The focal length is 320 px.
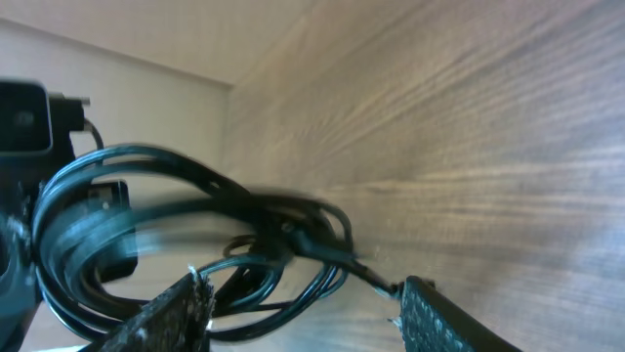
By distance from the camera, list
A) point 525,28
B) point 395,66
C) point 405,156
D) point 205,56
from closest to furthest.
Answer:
point 525,28 < point 405,156 < point 395,66 < point 205,56

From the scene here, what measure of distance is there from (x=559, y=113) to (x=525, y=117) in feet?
0.08

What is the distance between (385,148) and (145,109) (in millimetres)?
780

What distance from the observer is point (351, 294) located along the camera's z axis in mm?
425

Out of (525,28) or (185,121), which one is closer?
(525,28)

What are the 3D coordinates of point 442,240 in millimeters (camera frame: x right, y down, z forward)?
(135, 67, 320)

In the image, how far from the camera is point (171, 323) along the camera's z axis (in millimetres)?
68

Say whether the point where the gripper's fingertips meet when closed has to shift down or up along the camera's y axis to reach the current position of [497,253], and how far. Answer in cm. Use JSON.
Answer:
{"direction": "down", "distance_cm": 3.4}

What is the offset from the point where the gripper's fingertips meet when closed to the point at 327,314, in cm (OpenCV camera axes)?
(2.6, 17.0, 36.8)

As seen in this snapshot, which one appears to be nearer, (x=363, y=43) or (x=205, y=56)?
(x=363, y=43)

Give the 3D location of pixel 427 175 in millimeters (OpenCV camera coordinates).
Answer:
(128, 1, 345)

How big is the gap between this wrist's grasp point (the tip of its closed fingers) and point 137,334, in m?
0.05

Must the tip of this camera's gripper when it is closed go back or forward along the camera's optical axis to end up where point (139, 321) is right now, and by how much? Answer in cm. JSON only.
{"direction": "back", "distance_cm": 3.2}

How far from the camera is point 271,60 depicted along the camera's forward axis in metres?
0.76

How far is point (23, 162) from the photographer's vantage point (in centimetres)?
18.3

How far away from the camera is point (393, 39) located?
41.6 centimetres

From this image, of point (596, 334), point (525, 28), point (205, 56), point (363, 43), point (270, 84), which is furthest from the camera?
point (205, 56)

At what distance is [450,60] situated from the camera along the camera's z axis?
33.8cm

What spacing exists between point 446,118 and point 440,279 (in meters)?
0.17

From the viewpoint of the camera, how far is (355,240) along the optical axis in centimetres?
43.1

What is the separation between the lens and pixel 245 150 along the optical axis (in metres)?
0.84

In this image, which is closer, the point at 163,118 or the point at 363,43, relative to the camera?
the point at 363,43

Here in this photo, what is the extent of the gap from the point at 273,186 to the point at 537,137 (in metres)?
0.49

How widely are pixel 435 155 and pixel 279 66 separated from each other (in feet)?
1.59

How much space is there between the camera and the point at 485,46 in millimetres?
305

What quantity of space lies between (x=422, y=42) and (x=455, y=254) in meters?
0.24

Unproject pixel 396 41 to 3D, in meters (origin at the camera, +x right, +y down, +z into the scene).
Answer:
(0.113, -0.172, 0.409)
